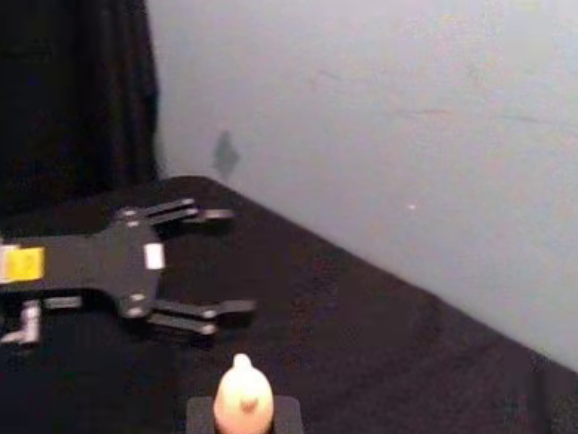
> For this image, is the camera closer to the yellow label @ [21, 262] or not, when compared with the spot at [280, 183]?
yep
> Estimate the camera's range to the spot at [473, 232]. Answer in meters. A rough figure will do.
0.51 m
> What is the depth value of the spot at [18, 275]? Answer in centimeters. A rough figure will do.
32 cm
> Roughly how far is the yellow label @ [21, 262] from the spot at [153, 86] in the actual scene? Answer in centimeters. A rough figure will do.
65 cm
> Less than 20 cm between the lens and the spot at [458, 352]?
nope
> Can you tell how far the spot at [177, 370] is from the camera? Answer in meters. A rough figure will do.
0.45 m
